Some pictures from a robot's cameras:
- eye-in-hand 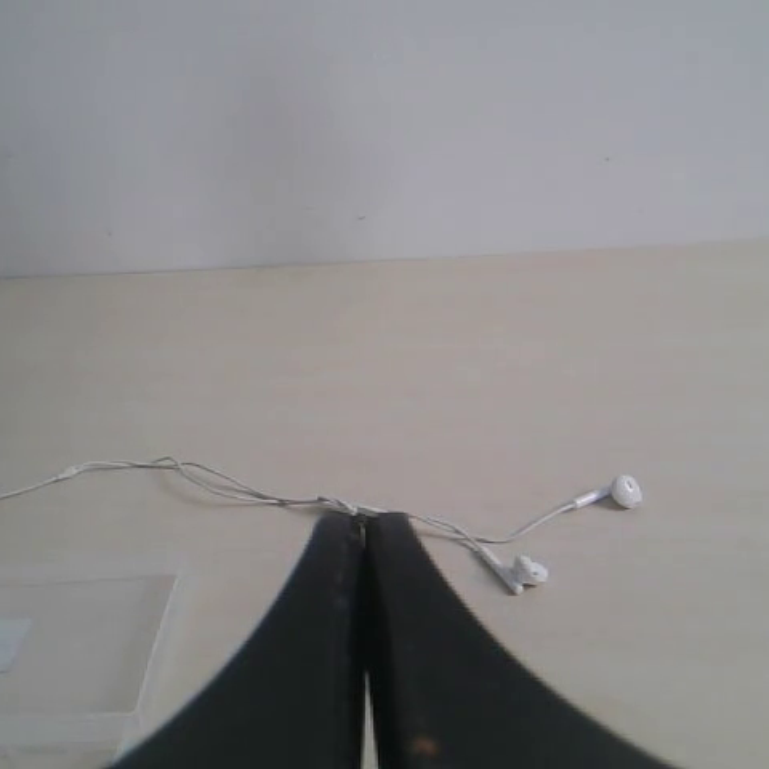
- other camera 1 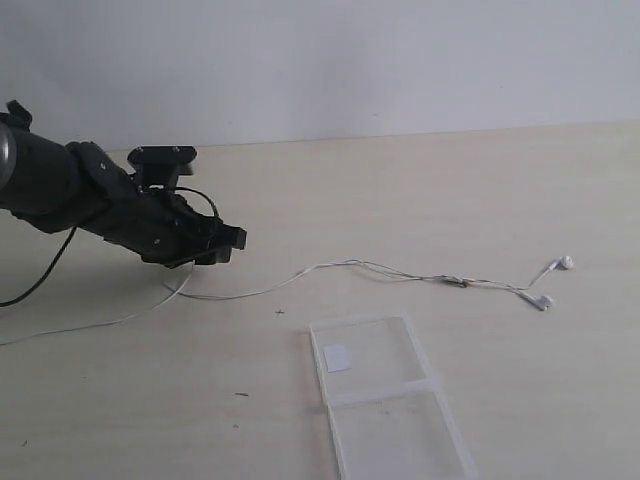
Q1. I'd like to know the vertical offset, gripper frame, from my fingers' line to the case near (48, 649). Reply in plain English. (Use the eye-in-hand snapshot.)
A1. The TCP, moving up or down in the tool frame to center on the case near (48, 649), needs to go 7.3 in down.

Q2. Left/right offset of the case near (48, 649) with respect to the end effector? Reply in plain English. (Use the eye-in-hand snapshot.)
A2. In the left-right direction, the case near (48, 649) is displaced from the claw by 5.5 in to the left.

